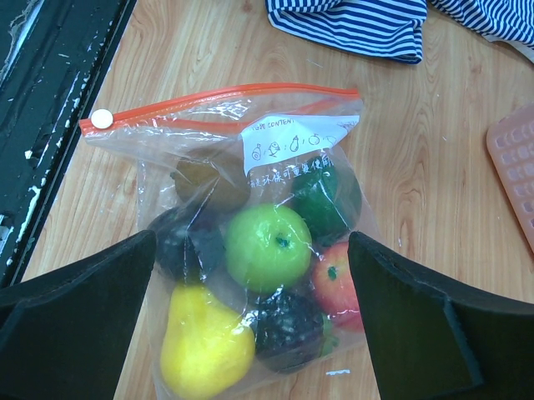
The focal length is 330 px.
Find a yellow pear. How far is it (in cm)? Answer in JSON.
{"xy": [204, 342], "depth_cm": 22.8}
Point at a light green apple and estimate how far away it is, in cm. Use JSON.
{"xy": [267, 247], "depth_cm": 25.5}
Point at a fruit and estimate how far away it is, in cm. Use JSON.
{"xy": [253, 239], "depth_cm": 25.6}
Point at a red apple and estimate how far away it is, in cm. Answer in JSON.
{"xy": [338, 279], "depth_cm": 27.3}
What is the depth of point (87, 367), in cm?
9.4
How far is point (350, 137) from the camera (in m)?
0.386
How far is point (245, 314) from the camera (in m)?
0.253
